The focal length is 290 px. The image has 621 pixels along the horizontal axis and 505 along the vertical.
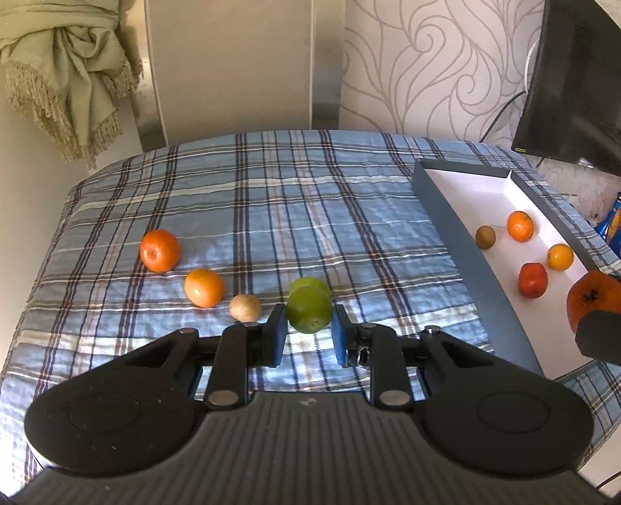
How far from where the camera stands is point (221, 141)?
0.394 m

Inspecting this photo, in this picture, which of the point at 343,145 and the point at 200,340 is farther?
the point at 343,145

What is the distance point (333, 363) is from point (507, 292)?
182 mm

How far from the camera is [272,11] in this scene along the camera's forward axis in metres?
0.360

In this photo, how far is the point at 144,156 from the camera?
1.262 ft

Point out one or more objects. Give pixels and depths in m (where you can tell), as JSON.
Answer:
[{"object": "small red-orange fruit", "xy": [533, 280], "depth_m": 0.206}, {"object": "blue plaid cloth", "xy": [272, 202], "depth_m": 0.328}, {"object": "dark flat screen", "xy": [575, 86]}, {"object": "small pale brown kiwi-like fruit", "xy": [245, 307], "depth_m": 0.205}, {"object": "knotted pale green curtain", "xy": [74, 74]}, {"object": "deeper orange tangerine", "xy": [160, 251], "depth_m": 0.232}]

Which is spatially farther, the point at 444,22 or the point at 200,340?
the point at 444,22

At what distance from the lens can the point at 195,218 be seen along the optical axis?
1.000 feet

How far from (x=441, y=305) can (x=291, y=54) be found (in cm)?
44.4

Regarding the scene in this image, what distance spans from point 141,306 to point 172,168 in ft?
0.761

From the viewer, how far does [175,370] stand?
0.068m

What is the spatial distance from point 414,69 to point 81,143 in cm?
63.7

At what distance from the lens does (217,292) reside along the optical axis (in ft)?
0.706

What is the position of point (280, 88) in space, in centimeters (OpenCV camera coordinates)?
(-5.2, -27.4, 45.8)

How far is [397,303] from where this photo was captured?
23.0 cm

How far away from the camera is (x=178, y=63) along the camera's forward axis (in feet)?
1.291

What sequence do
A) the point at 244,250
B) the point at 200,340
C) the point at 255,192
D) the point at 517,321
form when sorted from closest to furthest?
1. the point at 200,340
2. the point at 517,321
3. the point at 244,250
4. the point at 255,192

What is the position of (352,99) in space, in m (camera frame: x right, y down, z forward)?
(0.087, -0.295, 0.537)
